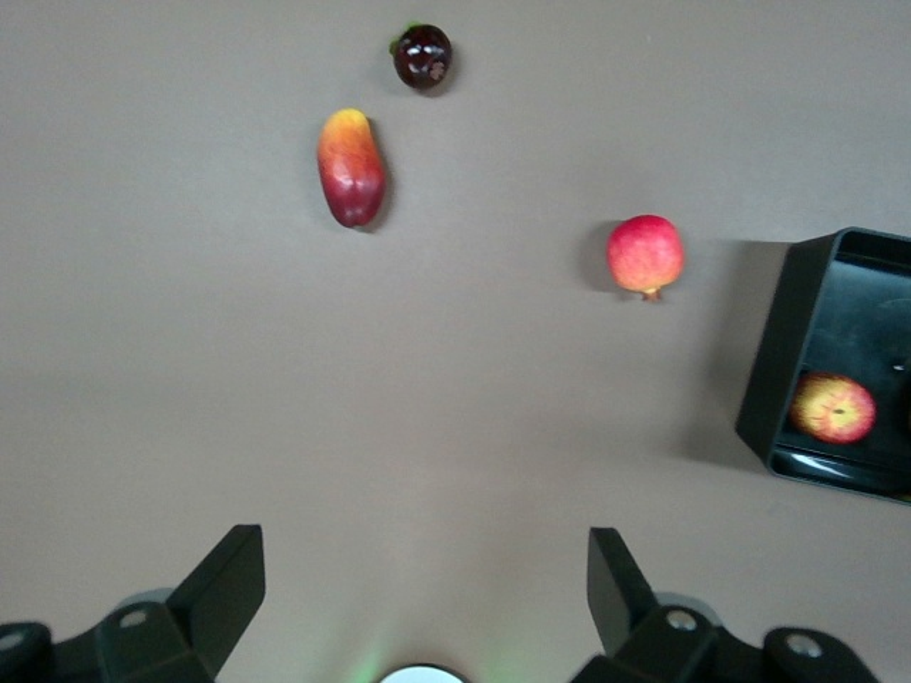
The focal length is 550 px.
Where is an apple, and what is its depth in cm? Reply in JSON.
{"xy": [833, 409], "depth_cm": 54.7}
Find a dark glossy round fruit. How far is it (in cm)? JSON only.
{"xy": [422, 50], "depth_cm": 54.5}
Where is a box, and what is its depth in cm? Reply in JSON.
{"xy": [840, 313], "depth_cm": 59.7}
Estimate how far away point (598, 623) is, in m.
0.139
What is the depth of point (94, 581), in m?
0.727
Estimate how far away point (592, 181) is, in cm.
59.8
